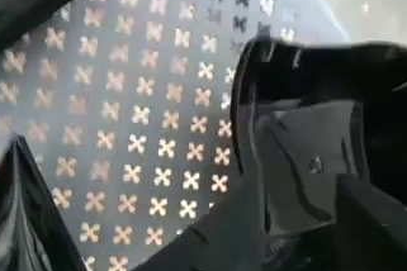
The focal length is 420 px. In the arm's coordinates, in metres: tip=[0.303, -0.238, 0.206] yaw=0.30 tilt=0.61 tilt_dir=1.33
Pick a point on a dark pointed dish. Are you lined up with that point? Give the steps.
Dark pointed dish: at (18, 218)
Spot straight below the gripper: (239, 195)
Offset right in the image ≈ -0.073 m
Offset up in the image ≈ -0.006 m
Image right, in the arm's axes = (cos(yaw), sin(yaw)) = (cos(0.30), sin(0.30)) = (0.955, 0.296)
Image up, in the arm's axes = (-sin(yaw), cos(yaw)) = (-0.296, 0.955)
Move = offset right · image right + offset up · image up = -0.073 · (0.955, 0.296) + (-0.006) · (-0.296, 0.955) = (-0.068, -0.027) m
Target = tip + move = (0.303, -0.238) + (-0.068, -0.027) = (0.235, -0.265) m
Length of the move = √((-0.068)² + (-0.027)²) = 0.073 m
Lined up (within 0.02 m)? 0.073 ≥ 0.02, so no
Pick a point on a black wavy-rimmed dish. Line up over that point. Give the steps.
Black wavy-rimmed dish: at (372, 104)
Spot straight below the gripper: (239, 195)
Offset right in the image ≈ 0.053 m
Offset up in the image ≈ 0.038 m
Image right, in the arm's axes = (cos(yaw), sin(yaw)) = (cos(0.30), sin(0.30)) = (0.955, 0.296)
Image up, in the arm's axes = (-sin(yaw), cos(yaw)) = (-0.296, 0.955)
Move = offset right · image right + offset up · image up = 0.053 · (0.955, 0.296) + 0.038 · (-0.296, 0.955) = (0.039, 0.052) m
Target = tip + move = (0.303, -0.238) + (0.039, 0.052) = (0.342, -0.186) m
Length of the move = √(0.039² + 0.052²) = 0.065 m
Lined up to begin with (within 0.02 m)? 0.065 ≥ 0.02, so no
